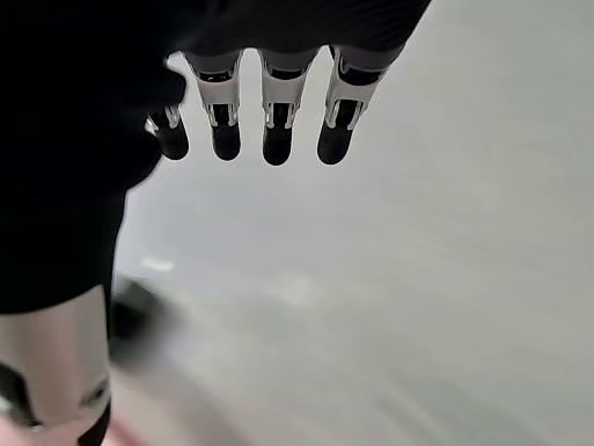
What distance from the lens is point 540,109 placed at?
1.480 feet

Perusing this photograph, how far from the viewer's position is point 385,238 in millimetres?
386

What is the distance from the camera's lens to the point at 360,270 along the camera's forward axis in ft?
1.22

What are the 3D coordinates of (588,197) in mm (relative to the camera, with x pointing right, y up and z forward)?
(289, 24, 407)

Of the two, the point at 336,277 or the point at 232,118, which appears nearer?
the point at 232,118

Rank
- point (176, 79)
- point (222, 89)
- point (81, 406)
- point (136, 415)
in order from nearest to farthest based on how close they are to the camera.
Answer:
1. point (176, 79)
2. point (81, 406)
3. point (222, 89)
4. point (136, 415)

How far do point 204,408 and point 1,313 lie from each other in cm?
26.9

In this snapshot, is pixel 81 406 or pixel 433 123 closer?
pixel 81 406

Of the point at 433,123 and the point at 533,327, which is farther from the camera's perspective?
the point at 433,123

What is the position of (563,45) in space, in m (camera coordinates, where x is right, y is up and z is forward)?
(0.315, 0.211, 0.490)

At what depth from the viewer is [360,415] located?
318 mm

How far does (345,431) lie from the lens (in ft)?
1.02

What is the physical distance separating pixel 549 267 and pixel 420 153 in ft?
0.54

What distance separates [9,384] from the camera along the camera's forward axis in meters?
0.11

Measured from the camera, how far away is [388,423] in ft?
1.04

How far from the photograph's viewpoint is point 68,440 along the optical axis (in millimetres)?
135

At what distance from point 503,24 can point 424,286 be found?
36.2 cm

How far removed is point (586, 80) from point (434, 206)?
0.24 meters

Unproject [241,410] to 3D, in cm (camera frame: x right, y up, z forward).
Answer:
(-4.9, -16.6, 31.4)

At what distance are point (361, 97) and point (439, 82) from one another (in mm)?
361

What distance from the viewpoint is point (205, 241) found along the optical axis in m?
0.38

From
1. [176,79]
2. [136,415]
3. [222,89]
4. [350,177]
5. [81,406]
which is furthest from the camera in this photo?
[350,177]

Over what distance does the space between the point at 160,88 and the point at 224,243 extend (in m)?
0.32
